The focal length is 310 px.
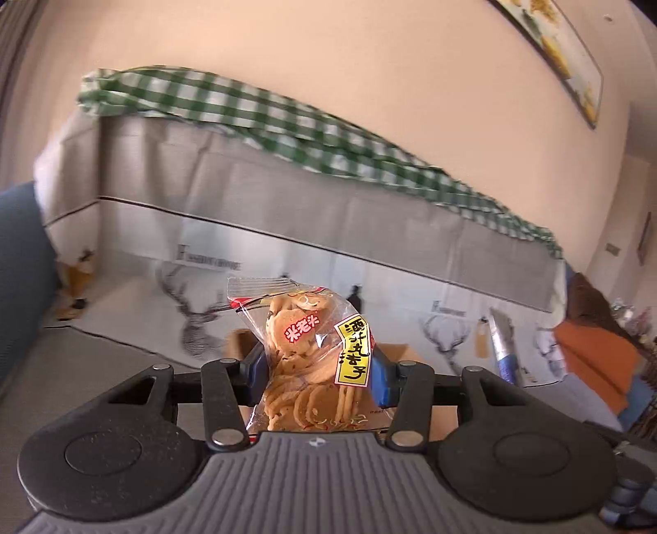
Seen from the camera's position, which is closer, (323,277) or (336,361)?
(336,361)

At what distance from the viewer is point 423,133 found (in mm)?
767

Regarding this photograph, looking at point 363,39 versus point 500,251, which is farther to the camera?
point 500,251

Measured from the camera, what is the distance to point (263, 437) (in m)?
0.06

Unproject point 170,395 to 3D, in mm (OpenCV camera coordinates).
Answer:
(-44, 35, 77)

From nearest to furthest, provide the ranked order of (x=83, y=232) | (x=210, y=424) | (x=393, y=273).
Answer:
(x=210, y=424) < (x=83, y=232) < (x=393, y=273)

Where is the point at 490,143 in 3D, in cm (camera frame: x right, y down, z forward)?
(58.3, -44.9, 84.7)

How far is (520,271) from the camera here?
0.90m

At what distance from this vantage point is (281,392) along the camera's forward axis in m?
0.12

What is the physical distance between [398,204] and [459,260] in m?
0.25

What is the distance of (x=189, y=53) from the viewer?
0.54 m

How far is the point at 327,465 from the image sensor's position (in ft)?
0.17

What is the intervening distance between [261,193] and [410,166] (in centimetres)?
36.1

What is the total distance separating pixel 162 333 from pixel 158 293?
10.3 centimetres

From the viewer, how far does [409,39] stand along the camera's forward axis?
0.67 meters

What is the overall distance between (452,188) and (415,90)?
0.31 metres

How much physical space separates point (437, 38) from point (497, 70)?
0.985ft

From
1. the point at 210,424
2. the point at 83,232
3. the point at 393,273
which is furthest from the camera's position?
the point at 393,273

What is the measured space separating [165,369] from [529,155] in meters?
1.32

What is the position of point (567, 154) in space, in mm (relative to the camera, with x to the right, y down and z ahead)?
(1212, -592, 1026)

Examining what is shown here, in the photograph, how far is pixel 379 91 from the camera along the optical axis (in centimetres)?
70.0

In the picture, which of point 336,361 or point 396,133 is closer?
point 336,361

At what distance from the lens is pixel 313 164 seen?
22.41 inches
